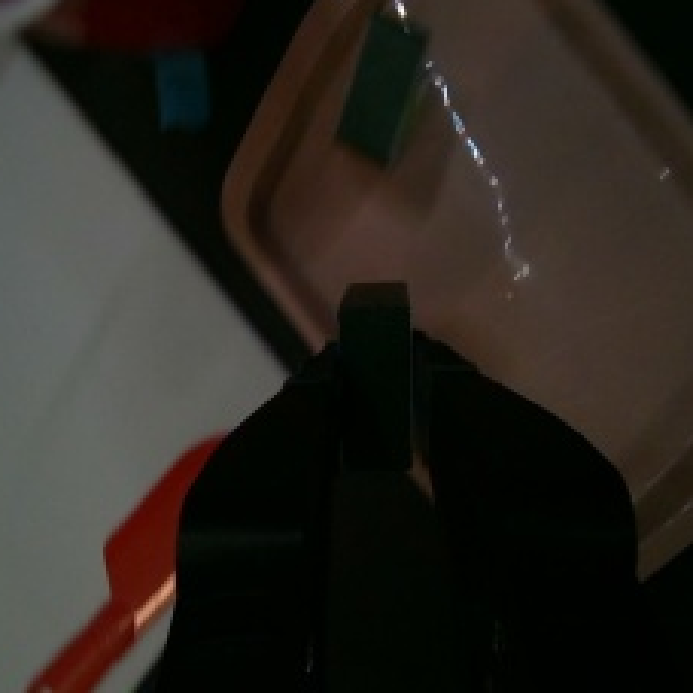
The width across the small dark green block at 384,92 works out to 2.8 centimeters.
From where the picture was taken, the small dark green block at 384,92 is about 19.6 centimeters away.
